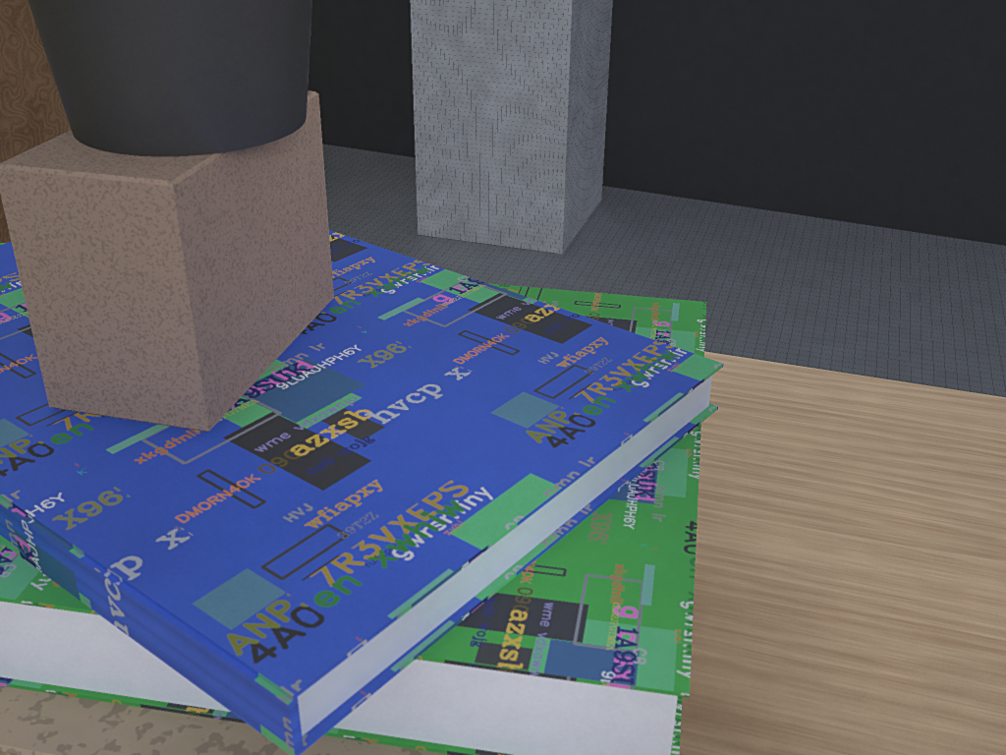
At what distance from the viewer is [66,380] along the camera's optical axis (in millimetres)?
248

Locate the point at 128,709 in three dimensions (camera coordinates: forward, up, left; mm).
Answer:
(224, -69, 78)

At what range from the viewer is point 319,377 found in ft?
0.880

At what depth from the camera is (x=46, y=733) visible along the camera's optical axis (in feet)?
0.717

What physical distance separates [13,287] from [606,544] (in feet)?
0.634

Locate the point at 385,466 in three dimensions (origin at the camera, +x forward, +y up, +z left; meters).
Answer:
(0.234, -0.019, 0.025)

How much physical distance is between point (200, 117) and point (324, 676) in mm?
118

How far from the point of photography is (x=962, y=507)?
423 millimetres

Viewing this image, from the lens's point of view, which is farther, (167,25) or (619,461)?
(619,461)

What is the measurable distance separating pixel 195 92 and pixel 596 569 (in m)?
0.129

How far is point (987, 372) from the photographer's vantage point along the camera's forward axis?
2.401 meters

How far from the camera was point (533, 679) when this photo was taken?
20.3 centimetres

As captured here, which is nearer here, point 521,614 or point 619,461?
point 521,614

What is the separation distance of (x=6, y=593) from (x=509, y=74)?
2.684m

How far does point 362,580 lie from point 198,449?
60mm

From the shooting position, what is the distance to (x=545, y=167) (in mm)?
2857

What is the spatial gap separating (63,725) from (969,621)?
0.944 ft

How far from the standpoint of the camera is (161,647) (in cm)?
19.9

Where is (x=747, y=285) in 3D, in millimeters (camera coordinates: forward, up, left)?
(2796, 238, -634)

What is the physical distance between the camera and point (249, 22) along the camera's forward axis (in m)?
0.221
